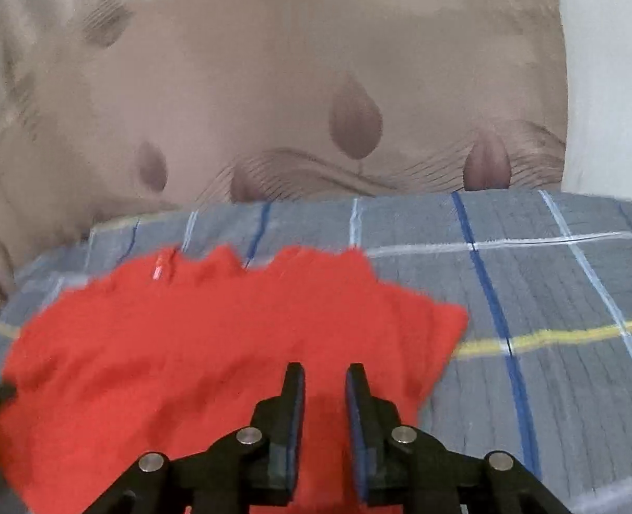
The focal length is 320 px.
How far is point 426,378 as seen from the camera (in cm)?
15.2

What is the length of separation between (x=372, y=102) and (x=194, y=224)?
0.824ft

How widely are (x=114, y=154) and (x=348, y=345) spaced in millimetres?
429

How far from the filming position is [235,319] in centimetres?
19.6

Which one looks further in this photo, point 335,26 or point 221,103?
point 221,103

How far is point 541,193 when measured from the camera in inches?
11.04

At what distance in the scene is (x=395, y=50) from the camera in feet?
0.80

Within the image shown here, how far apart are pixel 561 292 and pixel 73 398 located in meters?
0.38

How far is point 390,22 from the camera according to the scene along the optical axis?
0.23 metres

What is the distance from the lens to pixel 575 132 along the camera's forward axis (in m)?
0.24

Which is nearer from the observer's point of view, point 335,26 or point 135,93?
point 335,26

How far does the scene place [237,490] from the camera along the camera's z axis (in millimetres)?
56

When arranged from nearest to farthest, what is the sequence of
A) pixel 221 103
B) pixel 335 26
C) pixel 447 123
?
pixel 335 26
pixel 447 123
pixel 221 103

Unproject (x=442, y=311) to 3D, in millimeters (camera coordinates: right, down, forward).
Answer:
(76, 32, 182)

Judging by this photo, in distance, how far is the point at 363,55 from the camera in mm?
251

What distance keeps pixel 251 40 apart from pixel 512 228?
11.93 inches

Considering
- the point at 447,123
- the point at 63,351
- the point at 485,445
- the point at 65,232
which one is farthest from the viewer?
the point at 65,232

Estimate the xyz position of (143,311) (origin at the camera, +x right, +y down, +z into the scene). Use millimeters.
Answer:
(-136, 40, 225)

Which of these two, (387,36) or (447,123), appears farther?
(447,123)

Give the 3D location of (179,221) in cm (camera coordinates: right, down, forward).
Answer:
(-17.7, -4.9, 39.4)

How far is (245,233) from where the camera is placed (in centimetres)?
34.3

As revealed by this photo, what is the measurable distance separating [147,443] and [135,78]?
0.39 meters

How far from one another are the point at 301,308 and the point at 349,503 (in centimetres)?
11.4
